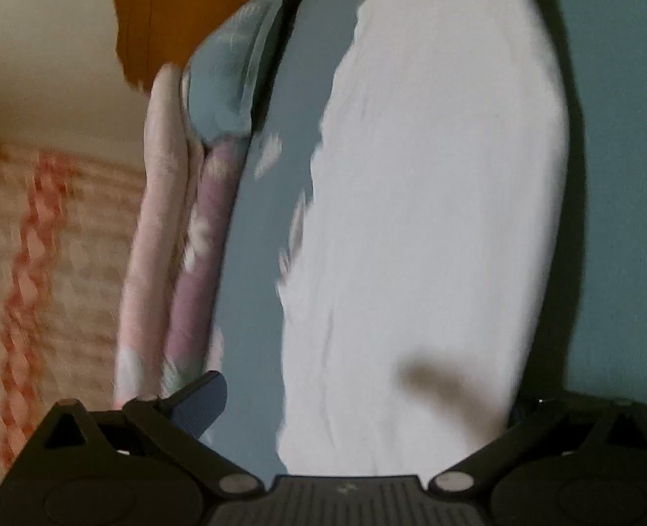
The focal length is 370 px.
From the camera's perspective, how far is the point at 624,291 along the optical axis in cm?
8.0

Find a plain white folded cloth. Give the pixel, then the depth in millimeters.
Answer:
(429, 232), 172 millimeters

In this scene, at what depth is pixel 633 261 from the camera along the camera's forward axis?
3.09 inches

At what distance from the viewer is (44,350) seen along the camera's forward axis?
175.6 cm

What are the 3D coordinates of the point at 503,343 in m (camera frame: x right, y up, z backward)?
(0.065, -0.029, -0.118)

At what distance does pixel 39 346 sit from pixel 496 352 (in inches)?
99.85

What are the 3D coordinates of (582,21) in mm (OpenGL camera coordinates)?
(107, 107, -100)

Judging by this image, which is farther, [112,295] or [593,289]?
[112,295]

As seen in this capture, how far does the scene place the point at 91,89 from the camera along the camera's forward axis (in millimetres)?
1551

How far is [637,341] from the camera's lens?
7.2 cm

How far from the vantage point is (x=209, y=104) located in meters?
0.701

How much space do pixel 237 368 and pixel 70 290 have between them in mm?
2070

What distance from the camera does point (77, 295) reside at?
191.4 centimetres

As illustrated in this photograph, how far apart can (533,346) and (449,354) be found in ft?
0.135

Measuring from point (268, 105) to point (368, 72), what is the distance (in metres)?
0.458

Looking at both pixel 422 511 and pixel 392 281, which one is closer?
pixel 422 511

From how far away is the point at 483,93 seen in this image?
15.1 centimetres

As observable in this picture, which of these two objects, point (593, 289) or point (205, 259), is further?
point (205, 259)
